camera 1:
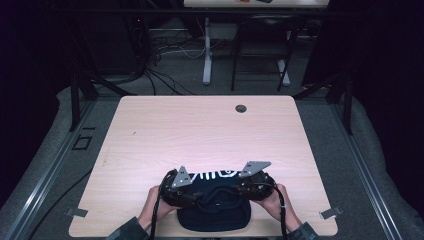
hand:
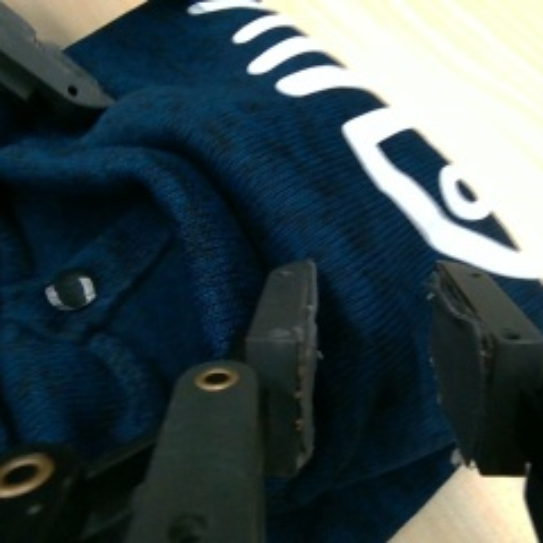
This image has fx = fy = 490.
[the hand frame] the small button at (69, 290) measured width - 1.4 cm
